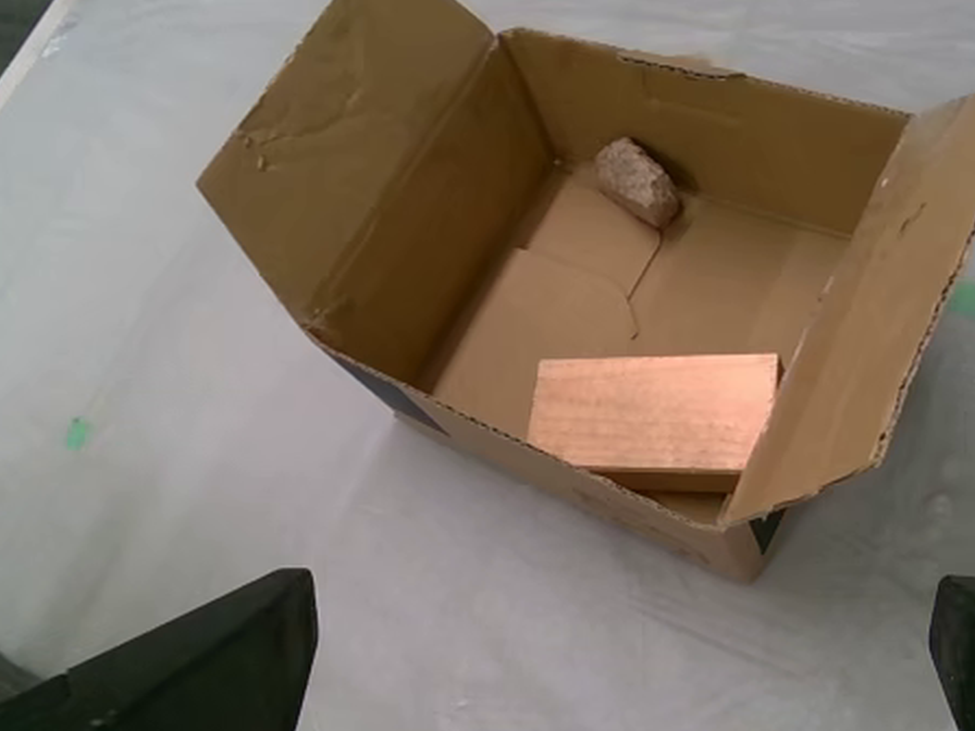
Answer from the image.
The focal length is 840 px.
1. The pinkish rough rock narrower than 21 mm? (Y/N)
N
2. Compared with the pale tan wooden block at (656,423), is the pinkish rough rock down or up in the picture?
up
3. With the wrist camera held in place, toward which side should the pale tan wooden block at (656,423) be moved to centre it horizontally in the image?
left
